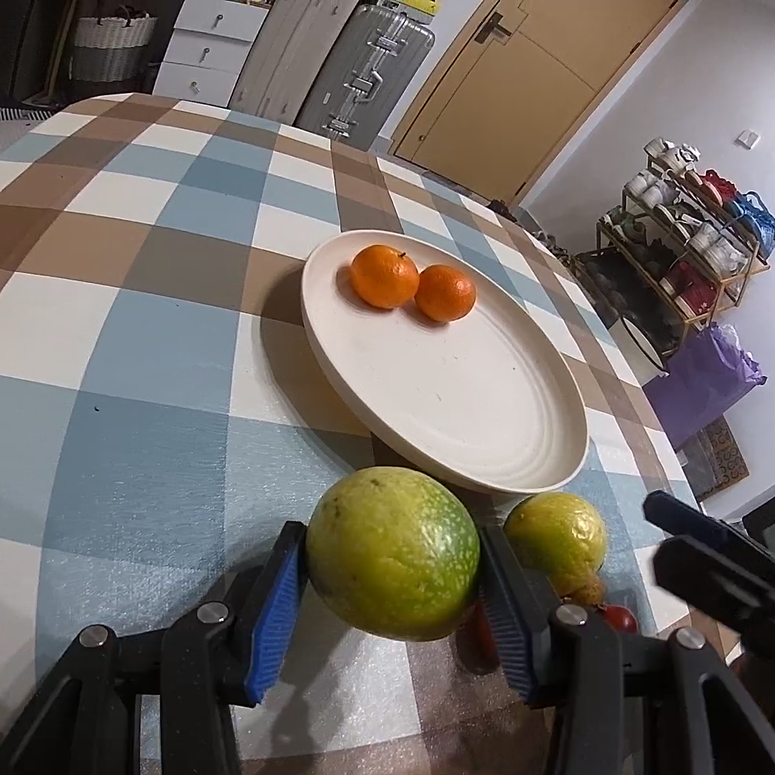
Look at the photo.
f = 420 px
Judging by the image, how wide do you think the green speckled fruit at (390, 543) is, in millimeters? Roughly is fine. 46 mm or so.
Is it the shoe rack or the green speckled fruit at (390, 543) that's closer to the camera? The green speckled fruit is nearer the lens.
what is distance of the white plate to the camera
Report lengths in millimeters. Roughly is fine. Looks like 263 mm.
